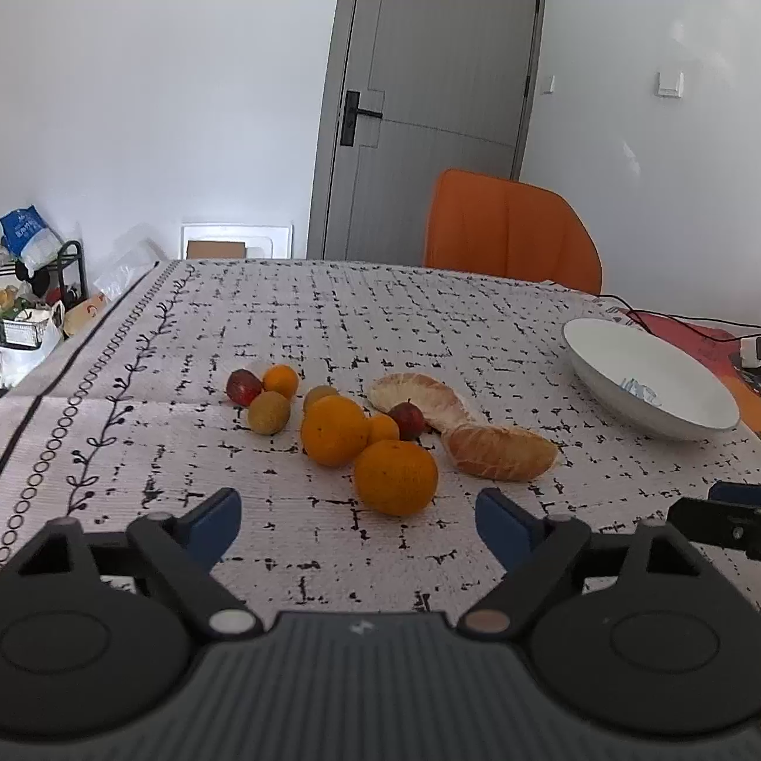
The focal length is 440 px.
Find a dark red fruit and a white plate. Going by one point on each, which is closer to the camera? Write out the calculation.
Dark red fruit: at (405, 413), depth ≈ 27.5 cm
White plate: at (692, 405), depth ≈ 36.0 cm
Depths: 27.5 < 36.0
Closer to the camera: dark red fruit
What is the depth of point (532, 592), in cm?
6.6
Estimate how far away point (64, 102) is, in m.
1.173
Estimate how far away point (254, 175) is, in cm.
155.5
